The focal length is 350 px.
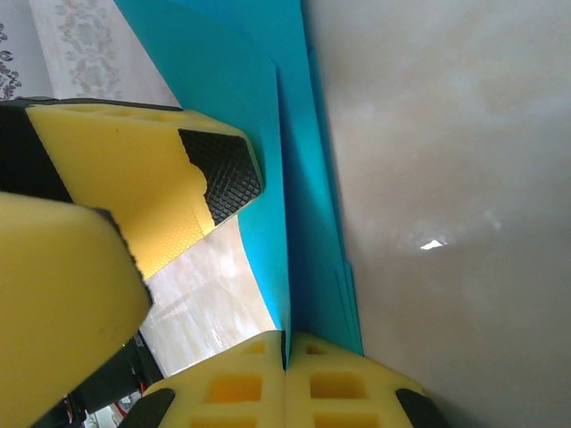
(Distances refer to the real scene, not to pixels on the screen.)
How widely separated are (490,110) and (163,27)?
0.082 meters

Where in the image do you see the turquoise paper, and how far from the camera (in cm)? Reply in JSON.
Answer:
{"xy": [259, 107], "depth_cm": 7.7}

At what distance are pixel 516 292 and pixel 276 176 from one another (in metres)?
0.050

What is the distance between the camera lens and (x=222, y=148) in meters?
0.077

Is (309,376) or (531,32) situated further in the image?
(309,376)

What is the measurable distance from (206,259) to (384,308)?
91mm

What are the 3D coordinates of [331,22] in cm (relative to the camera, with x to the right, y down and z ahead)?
(0.8, -3.4, 6.0)

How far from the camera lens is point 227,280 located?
130 mm

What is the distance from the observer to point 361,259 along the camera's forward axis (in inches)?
2.73

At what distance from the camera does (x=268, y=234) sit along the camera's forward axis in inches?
3.51

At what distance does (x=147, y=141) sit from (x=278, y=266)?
0.043 m

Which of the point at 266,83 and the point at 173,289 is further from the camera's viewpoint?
the point at 173,289

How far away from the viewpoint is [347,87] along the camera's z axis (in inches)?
2.40

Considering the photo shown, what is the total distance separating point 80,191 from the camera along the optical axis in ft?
0.235

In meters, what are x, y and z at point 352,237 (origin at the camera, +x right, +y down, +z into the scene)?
(0.013, 0.004, 0.070)

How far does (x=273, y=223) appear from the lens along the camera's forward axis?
85 mm

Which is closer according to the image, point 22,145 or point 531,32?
point 531,32

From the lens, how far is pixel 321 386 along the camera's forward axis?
2.78 inches
